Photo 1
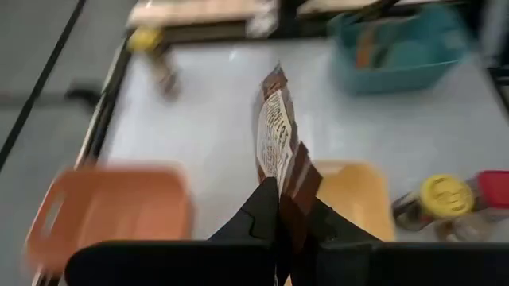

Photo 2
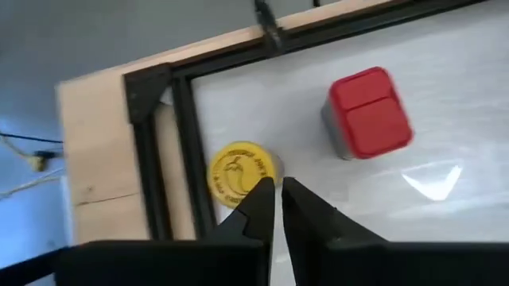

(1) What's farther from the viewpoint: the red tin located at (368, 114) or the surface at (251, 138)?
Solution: My answer is the surface at (251, 138).
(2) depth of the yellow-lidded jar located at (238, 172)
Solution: 0.183 m from the camera.
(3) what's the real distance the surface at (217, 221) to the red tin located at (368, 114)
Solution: It comes to 0.196 m.
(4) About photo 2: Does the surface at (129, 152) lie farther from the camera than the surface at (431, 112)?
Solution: yes
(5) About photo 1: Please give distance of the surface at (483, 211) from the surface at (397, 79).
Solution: Somewhere around 0.228 m.
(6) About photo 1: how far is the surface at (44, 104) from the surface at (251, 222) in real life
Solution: 2.181 m
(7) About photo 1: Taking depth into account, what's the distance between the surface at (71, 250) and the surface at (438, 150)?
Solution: About 0.596 m.
